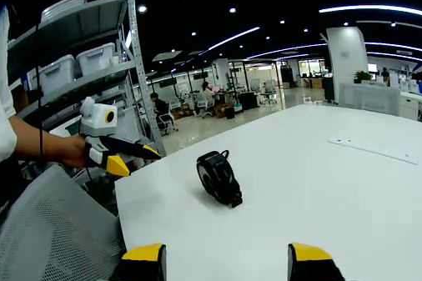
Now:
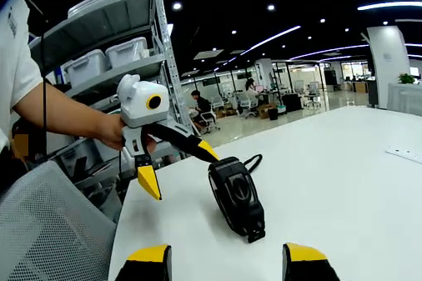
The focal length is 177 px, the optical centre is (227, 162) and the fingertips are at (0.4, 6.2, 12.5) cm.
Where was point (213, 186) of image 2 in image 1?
[201, 173]
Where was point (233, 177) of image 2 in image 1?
[219, 163]
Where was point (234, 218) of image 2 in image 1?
[221, 191]
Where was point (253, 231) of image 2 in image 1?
[234, 199]
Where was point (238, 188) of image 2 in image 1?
[222, 170]
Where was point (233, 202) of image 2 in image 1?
[219, 180]
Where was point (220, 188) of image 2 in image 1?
[209, 172]
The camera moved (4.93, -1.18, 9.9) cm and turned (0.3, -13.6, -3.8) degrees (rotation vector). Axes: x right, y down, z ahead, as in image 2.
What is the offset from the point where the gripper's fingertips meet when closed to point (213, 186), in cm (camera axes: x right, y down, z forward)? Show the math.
In image 1: (201, 173)
Lens distortion: small
Corrected for the turn = (201, 173) rotated by (-0.3, 13.6, 3.8) degrees = (243, 174)
Shift in x = 243 - 213 = 30 px
Pixels from centre = 243 - 227 = 16 px
Depth = (focal length · move right - pixels from centre · move ahead) / shift = (177 · 4.93 - 16 · 9.9) / 30 = (872.61 - 158.4) / 30 = 714.21 / 30 = 23.8 cm
Right of the camera = (x - centre x) · depth / focal length = (213 - 227) · 23.8 / 177 = -1.9 cm
Down from the camera = (y - centre y) · depth / focal length = (186 - 162) · 23.8 / 177 = 3.2 cm
From the fingertips = (right, down, depth) - fingertips = (-1.9, 3.2, 23.8) - (0.4, 6.2, 12.5) = (-2.3, -3.0, 11.3) cm
Would closing now pinch that exact spot? no
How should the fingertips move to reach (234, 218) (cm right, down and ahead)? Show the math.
In image 1: (221, 191)
Lens distortion: small
Corrected for the turn = (221, 191) rotated by (-0.3, 13.6, 3.8) degrees = (261, 193)
Shift in x = 261 - 234 = 27 px
Pixels from centre = 261 - 227 = 34 px
Depth = (focal length · move right - pixels from centre · move ahead) / shift = (177 · 4.93 - 34 · 9.9) / 27 = (872.61 - 336.6) / 27 = 536.01 / 27 = 19.9 cm
Right of the camera ≈ 0.8 cm
Down from the camera ≈ 6.5 cm
From the fingertips = (right, down, depth) - fingertips = (0.8, 6.5, 19.9) - (0.4, 6.2, 12.5) = (0.4, 0.3, 7.4) cm
Would closing now pinch that exact spot? no
